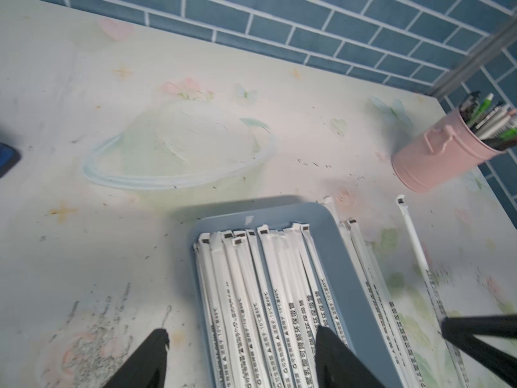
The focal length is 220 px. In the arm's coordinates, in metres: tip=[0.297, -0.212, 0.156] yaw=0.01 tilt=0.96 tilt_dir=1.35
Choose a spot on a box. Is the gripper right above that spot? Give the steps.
Box: at (265, 211)
Spot straight below the gripper: (194, 325)
Offset right in the image ≈ 0.067 m
Offset up in the image ≈ 0.112 m
Image right, in the arm's axes = (cos(yaw), sin(yaw)) = (cos(0.01), sin(0.01)) = (1.000, 0.010)
Image up, in the arm's axes = (-sin(yaw), cos(yaw)) = (-0.010, 1.000)
Move = offset right × image right + offset up × image up = 0.067 × (1.000, 0.010) + 0.112 × (-0.010, 1.000) = (0.066, 0.113) m
Target = tip + move = (0.297, -0.212) + (0.066, 0.113) = (0.363, -0.099) m
Distance to move = √(0.066² + 0.113²) = 0.131 m
Lined up (within 0.02 m)? 0.131 ≥ 0.02, so no
